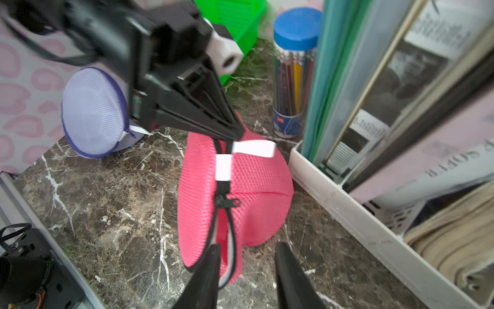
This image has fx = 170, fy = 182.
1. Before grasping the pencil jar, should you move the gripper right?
Yes
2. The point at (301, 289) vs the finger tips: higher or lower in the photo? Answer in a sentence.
The point at (301, 289) is lower in the photo.
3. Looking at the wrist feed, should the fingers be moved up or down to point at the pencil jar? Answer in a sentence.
To be aimed dead at the pencil jar, I should move in my camera view up.
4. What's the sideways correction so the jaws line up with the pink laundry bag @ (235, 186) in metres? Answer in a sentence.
The arm's lateral step to align the jaws with the pink laundry bag is 0.010 meters to the left.
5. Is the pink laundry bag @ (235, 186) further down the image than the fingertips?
No.
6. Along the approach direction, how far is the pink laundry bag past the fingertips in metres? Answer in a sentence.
Only counting the approach direction, the pink laundry bag is forward of the fingertip plane by 0.070 meters.
